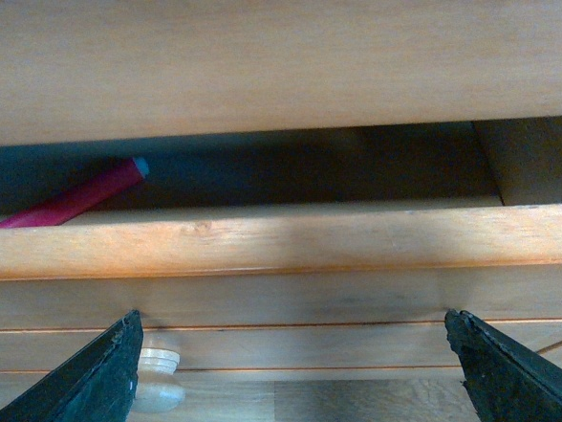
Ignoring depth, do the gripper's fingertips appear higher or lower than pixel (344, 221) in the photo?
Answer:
lower
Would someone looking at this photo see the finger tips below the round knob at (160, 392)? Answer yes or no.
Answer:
no
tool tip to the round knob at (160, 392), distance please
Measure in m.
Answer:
~0.047 m
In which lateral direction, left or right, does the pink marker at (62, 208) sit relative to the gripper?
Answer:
left
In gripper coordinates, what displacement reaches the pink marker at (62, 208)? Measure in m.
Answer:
0.118 m to the left, 0.023 m down and 0.112 m forward
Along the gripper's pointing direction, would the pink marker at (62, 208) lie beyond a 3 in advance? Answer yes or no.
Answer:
yes
